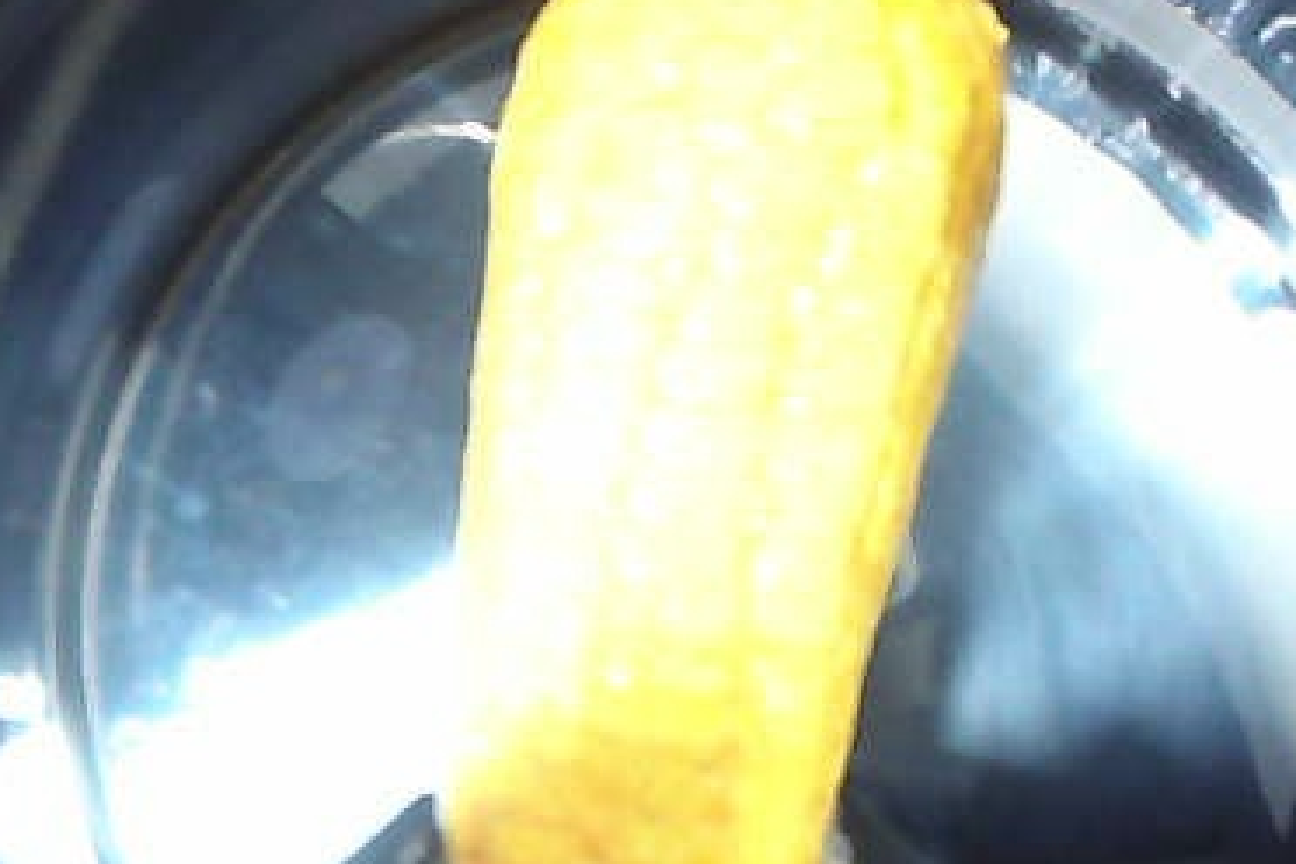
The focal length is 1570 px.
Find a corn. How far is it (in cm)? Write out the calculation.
Location: (705, 573)
Edges: (462, 617), (868, 656)
Size in pixels = sqrt((868 - 462)^2 + (656 - 617)^2) = 408 px
Real size ≈ 3.0 cm
Distance = focal length * real size / size in pixels = 1570 * 3.0 / 408 = 11.5 cm
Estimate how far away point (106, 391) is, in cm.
16.8
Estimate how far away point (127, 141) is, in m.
0.16
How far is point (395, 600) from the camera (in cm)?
17.0
